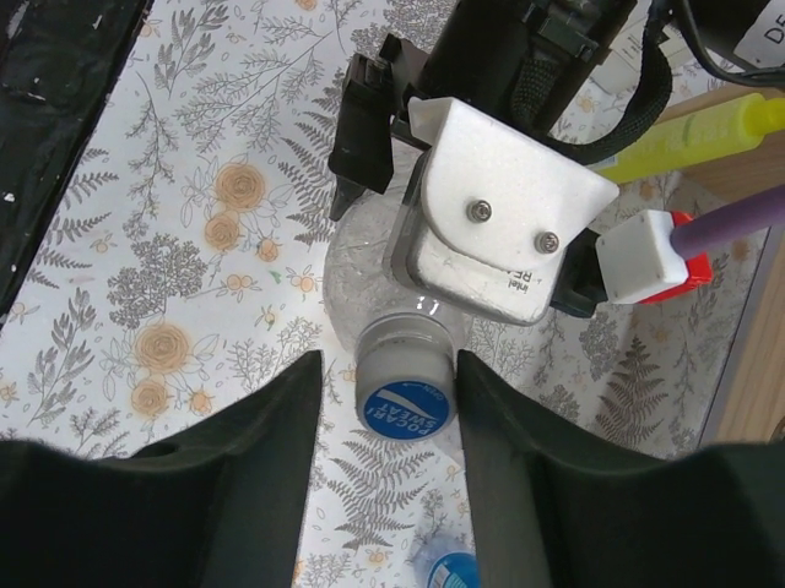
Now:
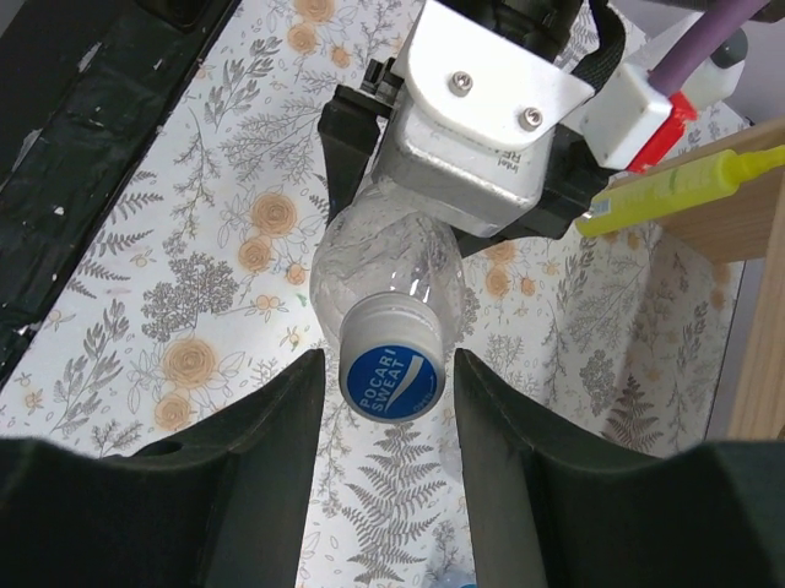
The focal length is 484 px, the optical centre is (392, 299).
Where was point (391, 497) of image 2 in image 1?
[378, 470]
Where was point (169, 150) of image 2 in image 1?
[120, 122]
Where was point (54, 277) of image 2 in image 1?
[13, 268]
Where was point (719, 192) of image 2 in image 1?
[738, 146]
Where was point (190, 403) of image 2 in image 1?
[166, 388]
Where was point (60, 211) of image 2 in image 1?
[11, 197]
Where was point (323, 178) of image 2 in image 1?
[292, 142]
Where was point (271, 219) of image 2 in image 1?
[237, 192]
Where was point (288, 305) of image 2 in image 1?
[261, 283]
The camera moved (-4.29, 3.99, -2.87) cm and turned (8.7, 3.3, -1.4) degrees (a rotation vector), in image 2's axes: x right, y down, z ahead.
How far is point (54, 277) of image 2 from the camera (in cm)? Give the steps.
Match in image 1: (13, 268)
Lens distortion: small
With the camera's turn undone = (13, 268) rotated by (-8.7, -3.3, 1.4) degrees = (-34, 332)
Shift in x = -34 - 54 = -88 px
Pixels from centre = -34 - 392 = -426 px
Depth = (focal length * move right - pixels from centre * move ahead) / shift = (484 * (-4.29) - (-426) * (-2.87)) / (-88) = (-2076.36 - 1222.62) / (-88) = -3298.98 / (-88) = 37.5 cm
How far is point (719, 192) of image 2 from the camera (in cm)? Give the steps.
Match in image 1: (738, 146)
Lens distortion: small
With the camera's turn undone = (738, 146) rotated by (-8.7, -3.3, 1.4) degrees = (690, 235)
Shift in y = 235 - 192 = 43 px
Pixels from centre = 235 - 299 = -64 px
Depth = (focal length * move down - pixels from centre * move ahead) / shift = (484 * 3.99 - (-64) * (-2.87)) / 43 = (1931.16 - 183.68) / 43 = 1747.48 / 43 = 40.6 cm
